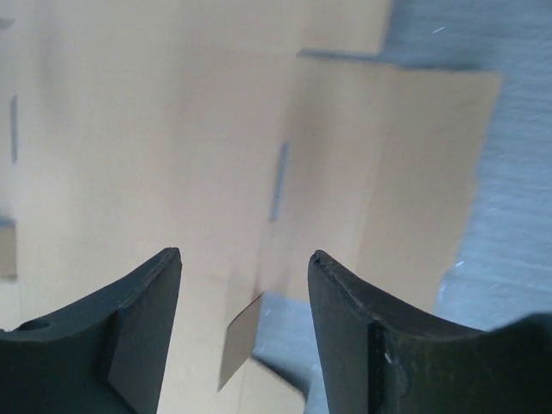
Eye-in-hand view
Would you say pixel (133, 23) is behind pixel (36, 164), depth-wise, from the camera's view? no
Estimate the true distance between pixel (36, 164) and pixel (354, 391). 0.349 meters
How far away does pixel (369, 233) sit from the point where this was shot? 0.272 meters
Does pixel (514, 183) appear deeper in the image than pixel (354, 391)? yes
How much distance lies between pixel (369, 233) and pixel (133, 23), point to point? 0.238 meters
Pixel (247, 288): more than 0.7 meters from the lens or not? no
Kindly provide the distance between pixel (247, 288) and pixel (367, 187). 0.124 meters
